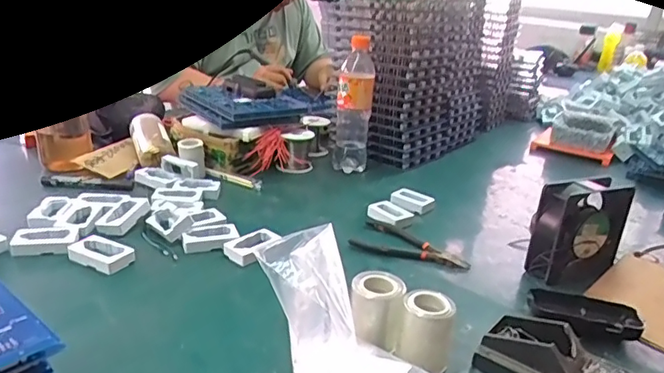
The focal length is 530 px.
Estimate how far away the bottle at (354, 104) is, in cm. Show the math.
Edge pixels: (361, 34), (347, 173)
Physical span across the line of sight: about 25.3 cm
Apparent span = sqrt((361 - 347)^2 + (173 - 34)^2) = 140 px
Depth = focal length * physical span / apparent span = 530 * 25.3 / 140 = 95.8 cm
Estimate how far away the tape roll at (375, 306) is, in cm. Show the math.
Edge pixels: (378, 270), (378, 347)
Physical span across the line of sight: about 7.5 cm
Apparent span = 347 - 270 = 77 px
Depth = focal length * physical span / apparent span = 530 * 7.5 / 77 = 51.6 cm
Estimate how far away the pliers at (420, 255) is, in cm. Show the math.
Edge pixels: (351, 239), (469, 268)
Physical span across the line of sight: about 16.1 cm
Apparent span = sqrt((469 - 351)^2 + (268 - 239)^2) = 122 px
Depth = focal length * physical span / apparent span = 530 * 16.1 / 122 = 69.9 cm
